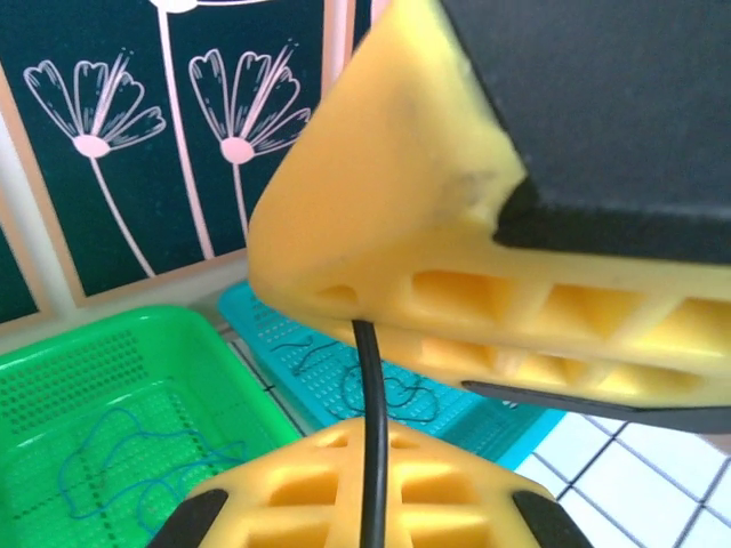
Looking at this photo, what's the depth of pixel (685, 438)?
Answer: 55.0 centimeters
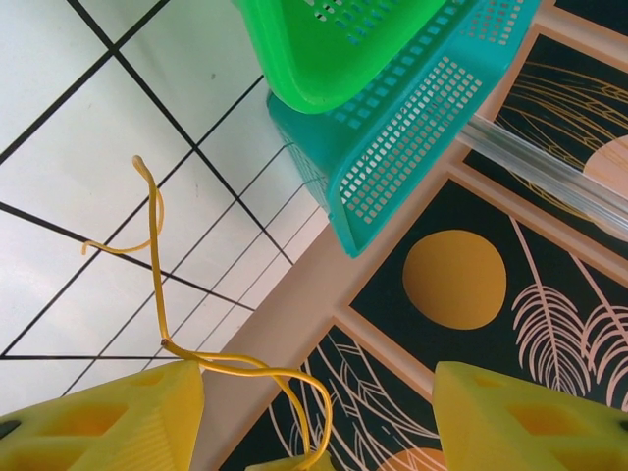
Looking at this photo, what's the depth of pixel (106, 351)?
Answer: 36.7 centimeters
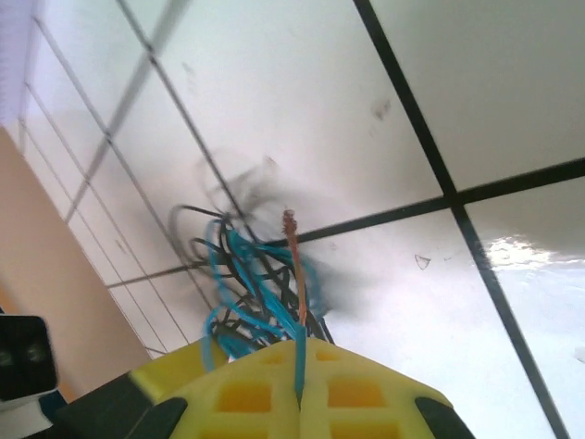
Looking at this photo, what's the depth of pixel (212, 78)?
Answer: 14.1 centimeters
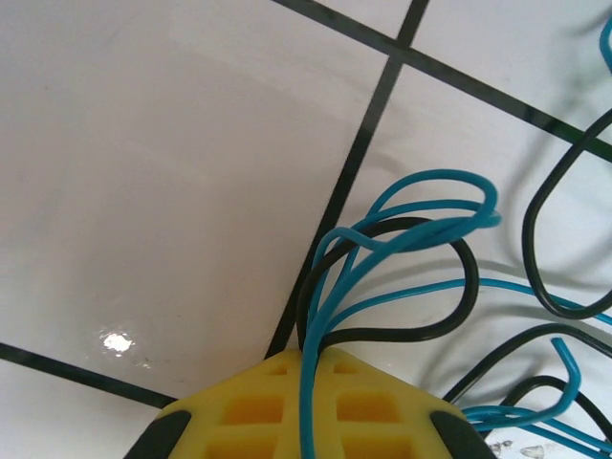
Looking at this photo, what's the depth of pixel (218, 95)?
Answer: 8.6 centimeters
